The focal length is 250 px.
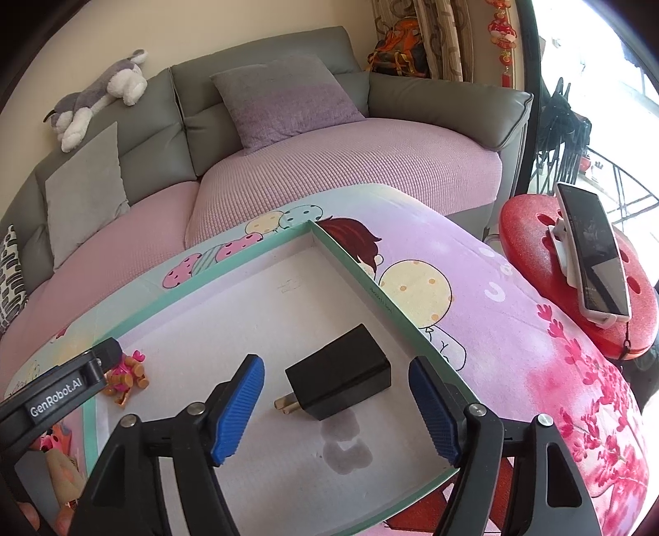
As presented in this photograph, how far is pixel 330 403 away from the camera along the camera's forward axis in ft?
0.42

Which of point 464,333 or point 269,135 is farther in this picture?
point 269,135

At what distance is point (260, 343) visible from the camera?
0.19 metres

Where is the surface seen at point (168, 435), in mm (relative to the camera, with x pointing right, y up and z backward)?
(-55, -47, -61)

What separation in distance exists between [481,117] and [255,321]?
0.75 meters

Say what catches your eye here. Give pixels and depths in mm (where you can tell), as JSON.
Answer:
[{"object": "phone", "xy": [593, 252]}, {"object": "box", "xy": [363, 274], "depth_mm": 188}, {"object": "red stool", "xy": [531, 231], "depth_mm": 242}, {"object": "toy dog", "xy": [126, 375], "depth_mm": 156}, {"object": "black charger plug", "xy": [340, 382], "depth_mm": 123}]

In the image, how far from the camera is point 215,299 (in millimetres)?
231

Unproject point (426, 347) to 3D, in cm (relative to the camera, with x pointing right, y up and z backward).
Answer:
(5.5, -3.3, -14.2)

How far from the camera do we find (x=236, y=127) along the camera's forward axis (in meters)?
0.63

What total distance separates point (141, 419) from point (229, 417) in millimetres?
172

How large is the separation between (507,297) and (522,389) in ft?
0.27

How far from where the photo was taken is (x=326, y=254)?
238 millimetres

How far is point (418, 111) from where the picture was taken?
2.147 ft

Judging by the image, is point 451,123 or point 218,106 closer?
point 451,123

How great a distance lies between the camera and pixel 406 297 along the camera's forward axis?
0.636 feet

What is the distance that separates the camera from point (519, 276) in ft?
0.64

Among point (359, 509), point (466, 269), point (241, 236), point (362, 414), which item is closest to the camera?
point (359, 509)

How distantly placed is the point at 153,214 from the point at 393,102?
2.852 ft
